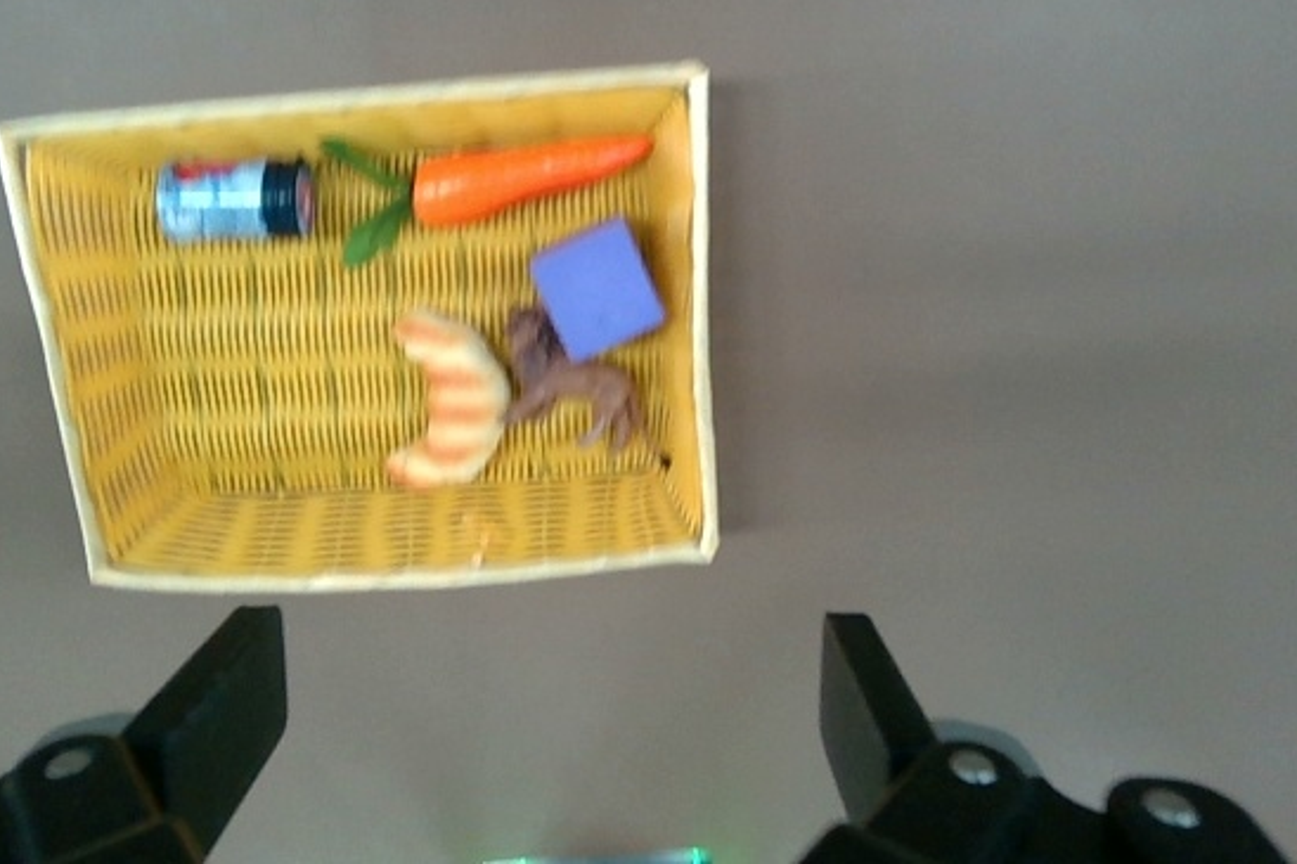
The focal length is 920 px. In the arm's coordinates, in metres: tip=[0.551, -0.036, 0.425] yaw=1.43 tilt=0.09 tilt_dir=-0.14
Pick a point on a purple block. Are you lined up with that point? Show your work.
Purple block: pixel (595, 282)
Going straight down, the gripper lands at: (597, 276)
Gap right in the picture ≈ -0.001 m
Gap up in the picture ≈ -0.004 m
Picture right, in the arm's axes = (cos(yaw), sin(yaw)) = (cos(1.43), sin(1.43)) = (0.140, 0.990)
Picture up, in the arm's axes = (-sin(yaw), cos(yaw)) = (-0.990, 0.140)
Move = gap right · picture right + gap up · picture up = -0.001 · (0.140, 0.990) + (-0.004) · (-0.990, 0.140) = (0.004, -0.002) m
New position = tip + move = (0.551, -0.036) + (0.004, -0.002) = (0.555, -0.038) m
Length of the move = √(0.004² + (-0.002)²) = 0.004 m
Lined up (within 0.02 m)? 0.004 < 0.02, so yes
